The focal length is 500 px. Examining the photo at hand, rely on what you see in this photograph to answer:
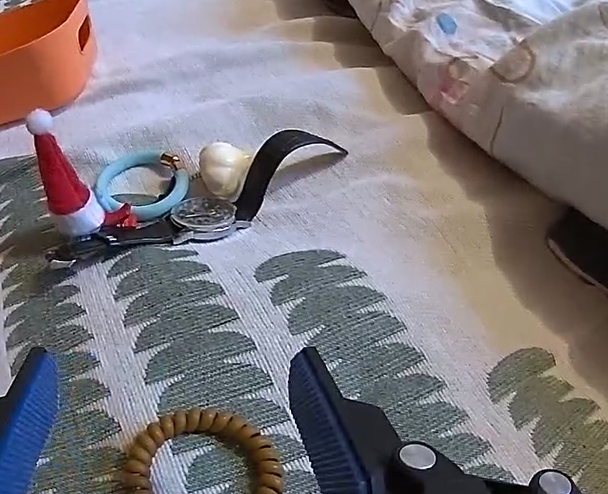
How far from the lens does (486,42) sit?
1.072 ft

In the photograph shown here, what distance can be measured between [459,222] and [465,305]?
5.8 cm

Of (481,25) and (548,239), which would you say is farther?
(481,25)

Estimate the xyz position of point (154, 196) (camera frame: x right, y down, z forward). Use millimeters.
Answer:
(-90, -31, 294)

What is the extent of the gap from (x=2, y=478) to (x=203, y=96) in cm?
34.2

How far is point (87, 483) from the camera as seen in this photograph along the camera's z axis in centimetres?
16.0

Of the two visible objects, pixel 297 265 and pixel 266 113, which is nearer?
pixel 297 265

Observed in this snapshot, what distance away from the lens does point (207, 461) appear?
0.170 meters

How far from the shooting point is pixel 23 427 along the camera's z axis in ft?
0.270

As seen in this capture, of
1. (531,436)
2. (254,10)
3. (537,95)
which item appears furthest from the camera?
(254,10)

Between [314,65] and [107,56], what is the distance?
0.204 m

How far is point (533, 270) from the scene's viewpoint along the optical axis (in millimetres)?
262

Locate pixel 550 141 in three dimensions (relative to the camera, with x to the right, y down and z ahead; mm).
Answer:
(145, -57, 260)

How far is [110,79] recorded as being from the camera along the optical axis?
385mm

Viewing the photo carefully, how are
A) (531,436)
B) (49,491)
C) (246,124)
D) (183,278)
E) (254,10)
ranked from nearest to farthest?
1. (49,491)
2. (531,436)
3. (183,278)
4. (246,124)
5. (254,10)

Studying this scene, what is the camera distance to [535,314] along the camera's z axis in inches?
9.39

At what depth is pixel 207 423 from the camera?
0.578 feet

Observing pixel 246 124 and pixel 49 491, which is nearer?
pixel 49 491

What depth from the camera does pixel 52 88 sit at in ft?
1.142

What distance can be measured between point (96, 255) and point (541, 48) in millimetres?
294

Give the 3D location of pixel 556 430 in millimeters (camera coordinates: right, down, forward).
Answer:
(114, 77, 188)

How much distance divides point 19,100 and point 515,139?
365mm

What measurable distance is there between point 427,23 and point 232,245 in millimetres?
235
